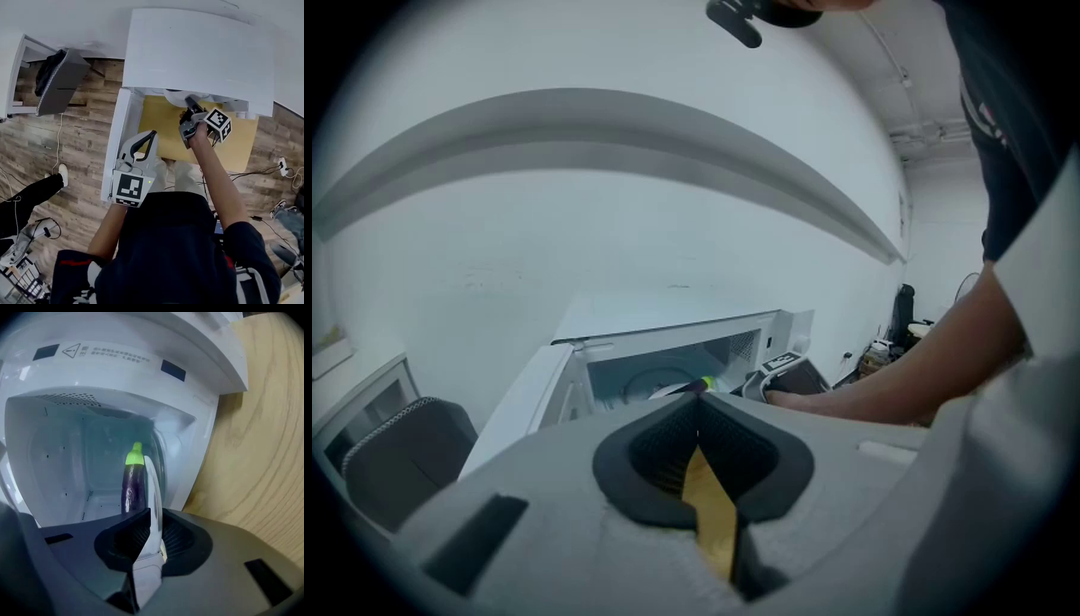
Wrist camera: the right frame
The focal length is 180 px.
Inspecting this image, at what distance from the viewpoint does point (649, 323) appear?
22.0 centimetres

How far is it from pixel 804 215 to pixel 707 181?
1.879ft

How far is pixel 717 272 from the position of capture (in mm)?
659

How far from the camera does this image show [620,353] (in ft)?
0.620

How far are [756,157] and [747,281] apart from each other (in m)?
0.488

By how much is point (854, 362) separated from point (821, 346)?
1.296m

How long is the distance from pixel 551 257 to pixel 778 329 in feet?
1.996

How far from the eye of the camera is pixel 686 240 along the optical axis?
0.581m

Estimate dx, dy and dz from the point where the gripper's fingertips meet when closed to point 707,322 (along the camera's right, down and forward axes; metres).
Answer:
(0.005, -0.032, 0.134)

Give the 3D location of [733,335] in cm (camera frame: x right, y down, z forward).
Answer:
(7.8, 6.9, 40.2)

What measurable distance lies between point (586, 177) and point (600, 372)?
54.0cm

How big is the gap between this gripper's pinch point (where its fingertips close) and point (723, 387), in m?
0.352

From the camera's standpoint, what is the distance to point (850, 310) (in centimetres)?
131.1

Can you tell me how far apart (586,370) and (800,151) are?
877mm

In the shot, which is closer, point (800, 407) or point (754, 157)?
point (800, 407)

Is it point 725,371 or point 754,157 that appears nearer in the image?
point 725,371

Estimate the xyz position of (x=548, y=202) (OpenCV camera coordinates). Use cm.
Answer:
(-42.0, -29.0, 38.3)

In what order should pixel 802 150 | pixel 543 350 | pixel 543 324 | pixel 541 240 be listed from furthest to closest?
1. pixel 802 150
2. pixel 543 324
3. pixel 541 240
4. pixel 543 350

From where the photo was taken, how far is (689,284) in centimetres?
62.2

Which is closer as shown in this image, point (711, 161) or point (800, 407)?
point (800, 407)

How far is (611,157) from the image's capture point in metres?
0.421

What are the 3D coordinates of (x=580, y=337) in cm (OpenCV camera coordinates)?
(-12.0, 3.2, 16.4)

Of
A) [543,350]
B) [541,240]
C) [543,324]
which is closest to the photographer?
[543,350]

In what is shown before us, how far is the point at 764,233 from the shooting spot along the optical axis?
28.19 inches

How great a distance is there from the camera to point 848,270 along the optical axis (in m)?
1.141

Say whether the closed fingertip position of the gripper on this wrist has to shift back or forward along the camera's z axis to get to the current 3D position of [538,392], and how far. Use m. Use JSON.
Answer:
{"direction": "back", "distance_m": 0.023}

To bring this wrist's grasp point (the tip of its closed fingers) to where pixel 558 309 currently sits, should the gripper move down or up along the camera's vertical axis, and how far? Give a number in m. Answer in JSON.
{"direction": "up", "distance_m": 0.041}
